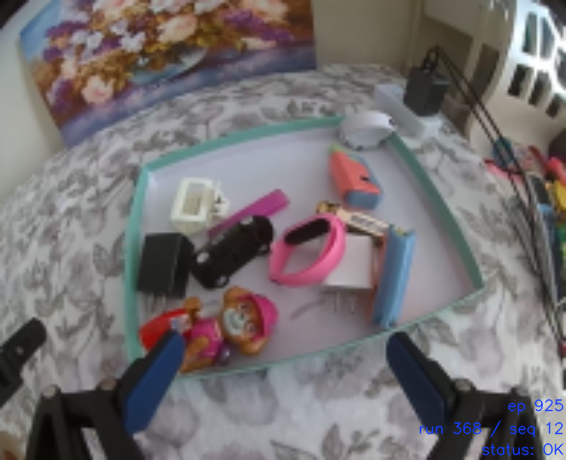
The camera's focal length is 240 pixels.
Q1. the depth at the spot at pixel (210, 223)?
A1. 8.8 inches.

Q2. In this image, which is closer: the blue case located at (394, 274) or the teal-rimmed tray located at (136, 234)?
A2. The blue case.

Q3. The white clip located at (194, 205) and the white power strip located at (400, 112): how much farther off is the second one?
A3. 3.3 inches.

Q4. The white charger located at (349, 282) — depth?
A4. 6.4 inches.

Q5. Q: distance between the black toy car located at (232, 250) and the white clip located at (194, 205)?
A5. 2.6 inches.

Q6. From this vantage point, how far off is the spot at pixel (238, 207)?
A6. 9.4 inches.

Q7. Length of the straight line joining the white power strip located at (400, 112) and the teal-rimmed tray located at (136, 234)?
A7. 14.7 inches.

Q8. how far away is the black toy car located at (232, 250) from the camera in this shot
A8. 7.2 inches.

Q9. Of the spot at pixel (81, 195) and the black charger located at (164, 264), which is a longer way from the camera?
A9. The spot at pixel (81, 195).

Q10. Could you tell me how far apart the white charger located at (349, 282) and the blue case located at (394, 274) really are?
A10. 1.3 inches.

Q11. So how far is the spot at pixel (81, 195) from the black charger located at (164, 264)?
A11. 10.7 inches.

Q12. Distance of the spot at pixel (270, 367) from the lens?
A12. 6.4 inches.

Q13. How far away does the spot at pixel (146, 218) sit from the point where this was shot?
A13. 9.3 inches.

